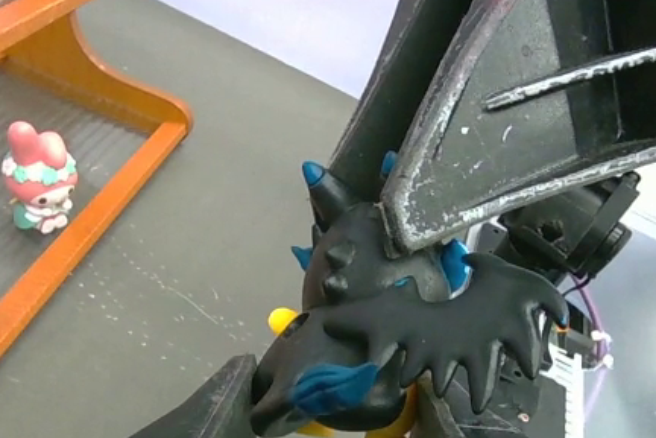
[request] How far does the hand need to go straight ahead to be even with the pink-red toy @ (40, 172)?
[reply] The pink-red toy @ (40, 172): 20.7 centimeters.
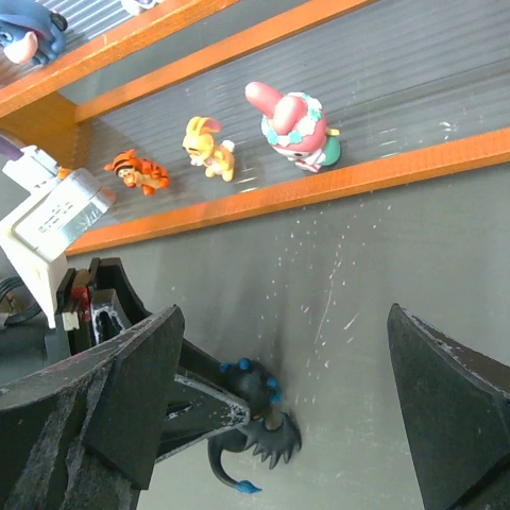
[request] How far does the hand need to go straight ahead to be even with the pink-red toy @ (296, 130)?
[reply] The pink-red toy @ (296, 130): 15.2 centimeters.
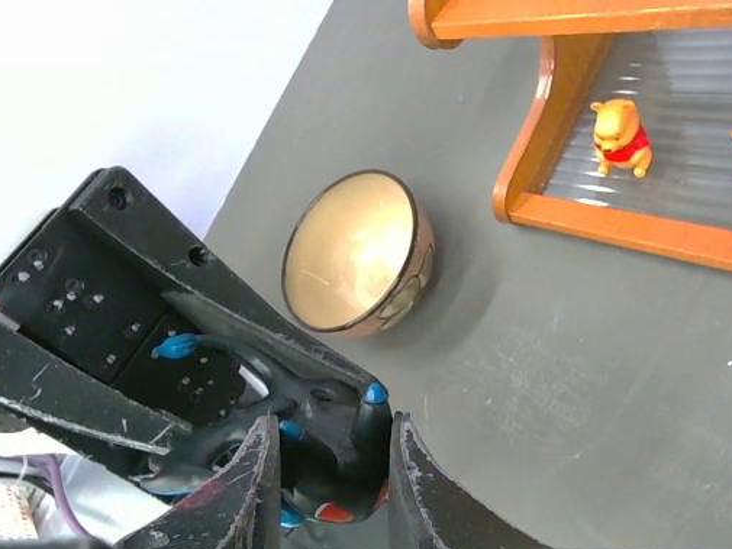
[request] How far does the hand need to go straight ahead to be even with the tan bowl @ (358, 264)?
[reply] The tan bowl @ (358, 264): 27.6 centimeters.
